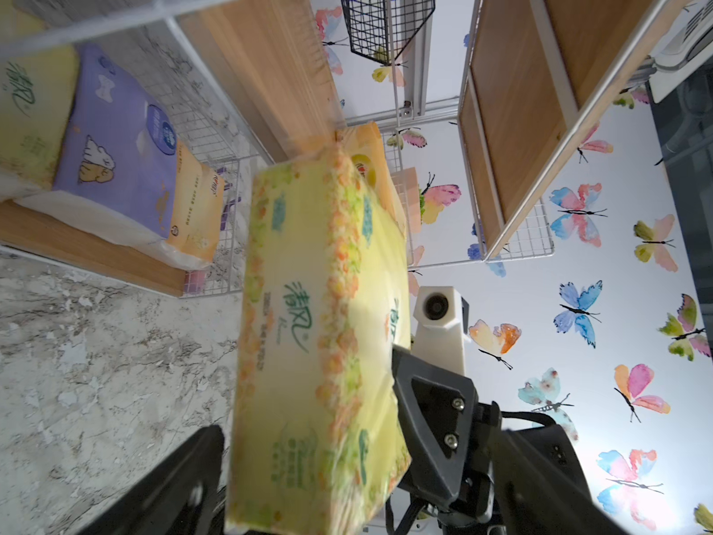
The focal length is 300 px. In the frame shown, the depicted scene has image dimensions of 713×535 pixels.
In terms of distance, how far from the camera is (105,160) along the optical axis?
24.7cm

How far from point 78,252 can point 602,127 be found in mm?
1030

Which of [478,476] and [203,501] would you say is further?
[478,476]

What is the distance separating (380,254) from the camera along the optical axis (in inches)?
4.92

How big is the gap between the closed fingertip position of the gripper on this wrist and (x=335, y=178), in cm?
8.1

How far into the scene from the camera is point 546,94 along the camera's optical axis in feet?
0.626

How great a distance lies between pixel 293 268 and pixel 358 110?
79.1cm

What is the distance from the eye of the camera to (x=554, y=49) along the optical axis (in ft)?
0.582

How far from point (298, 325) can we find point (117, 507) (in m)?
0.054

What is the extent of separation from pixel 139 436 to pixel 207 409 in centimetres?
11.9

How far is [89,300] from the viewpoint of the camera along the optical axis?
0.963ft

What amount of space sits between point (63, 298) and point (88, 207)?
0.094m

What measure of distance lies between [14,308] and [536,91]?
0.417 meters

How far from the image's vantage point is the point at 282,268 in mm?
98

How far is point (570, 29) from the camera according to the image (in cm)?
16.4

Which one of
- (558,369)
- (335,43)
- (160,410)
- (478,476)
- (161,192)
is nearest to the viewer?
(478,476)

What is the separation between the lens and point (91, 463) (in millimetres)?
279

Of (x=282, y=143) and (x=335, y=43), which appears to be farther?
(x=335, y=43)

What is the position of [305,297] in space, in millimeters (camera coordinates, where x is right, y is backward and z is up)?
(-16, -93, -9)

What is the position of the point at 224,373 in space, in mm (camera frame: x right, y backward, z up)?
(-220, -496, -165)

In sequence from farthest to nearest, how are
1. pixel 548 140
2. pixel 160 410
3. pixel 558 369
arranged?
pixel 558 369 > pixel 160 410 > pixel 548 140

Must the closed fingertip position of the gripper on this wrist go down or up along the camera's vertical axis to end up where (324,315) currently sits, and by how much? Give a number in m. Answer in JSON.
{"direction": "up", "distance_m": 0.038}

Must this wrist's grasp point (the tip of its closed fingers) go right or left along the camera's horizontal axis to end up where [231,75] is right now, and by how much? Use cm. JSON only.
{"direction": "left", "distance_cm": 4.9}

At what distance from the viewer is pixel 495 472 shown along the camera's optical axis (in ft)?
0.293

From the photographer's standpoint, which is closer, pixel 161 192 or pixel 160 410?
pixel 161 192

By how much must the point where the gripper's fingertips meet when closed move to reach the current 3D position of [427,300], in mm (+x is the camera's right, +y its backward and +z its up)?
(55, -135, 28)

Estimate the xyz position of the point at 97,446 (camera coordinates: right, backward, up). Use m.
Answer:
(-0.252, -0.287, -0.162)
